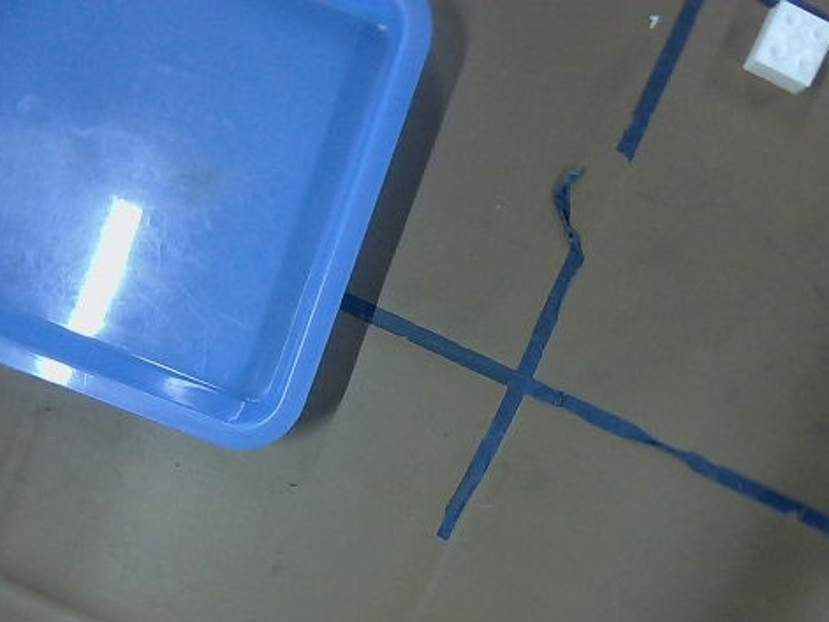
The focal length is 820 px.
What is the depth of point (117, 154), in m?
0.449
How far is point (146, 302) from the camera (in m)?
0.461
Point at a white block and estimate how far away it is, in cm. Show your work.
Location: (794, 39)
Endpoints: (760, 32), (821, 63)
Size in the image = √((821 - 760)² + (63 - 32)²) = 68 px
True size ≈ 3.5 cm
Depth = focal length × true size / size in the image = 820 × 3.5 / 68 = 42.2 cm
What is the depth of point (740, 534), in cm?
47.6
